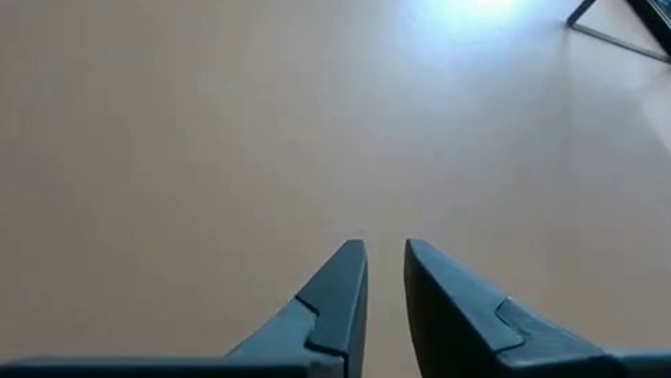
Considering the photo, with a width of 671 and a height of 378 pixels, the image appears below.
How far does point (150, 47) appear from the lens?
0.741 feet

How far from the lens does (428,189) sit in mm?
245

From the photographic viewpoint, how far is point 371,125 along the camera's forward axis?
0.837 feet

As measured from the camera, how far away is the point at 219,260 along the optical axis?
0.18 metres

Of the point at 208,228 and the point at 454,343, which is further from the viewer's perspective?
the point at 208,228

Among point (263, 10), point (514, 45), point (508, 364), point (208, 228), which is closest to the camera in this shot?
point (508, 364)

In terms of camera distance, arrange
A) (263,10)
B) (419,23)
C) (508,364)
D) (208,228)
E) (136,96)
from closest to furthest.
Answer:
1. (508,364)
2. (208,228)
3. (136,96)
4. (263,10)
5. (419,23)

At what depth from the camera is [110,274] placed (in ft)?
0.52

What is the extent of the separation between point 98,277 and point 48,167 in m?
0.05

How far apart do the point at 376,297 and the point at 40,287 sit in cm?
12.2

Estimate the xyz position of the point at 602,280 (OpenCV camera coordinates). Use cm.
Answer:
(15.5, 5.3, 25.7)

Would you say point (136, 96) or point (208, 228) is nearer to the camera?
point (208, 228)

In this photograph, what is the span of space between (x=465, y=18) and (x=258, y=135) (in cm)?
24.1

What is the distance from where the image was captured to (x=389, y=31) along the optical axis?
319 mm

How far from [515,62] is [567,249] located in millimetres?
177

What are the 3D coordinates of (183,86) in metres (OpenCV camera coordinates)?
(-0.072, -0.049, 0.220)

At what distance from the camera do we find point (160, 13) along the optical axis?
0.24 m

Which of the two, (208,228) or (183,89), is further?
(183,89)

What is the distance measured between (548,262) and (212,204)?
0.594ft

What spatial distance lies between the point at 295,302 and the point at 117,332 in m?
0.10

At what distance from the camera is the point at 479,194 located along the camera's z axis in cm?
25.8

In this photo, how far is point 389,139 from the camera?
0.26 m

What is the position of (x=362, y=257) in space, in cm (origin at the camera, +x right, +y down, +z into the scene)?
(0.6, 1.4, 9.4)
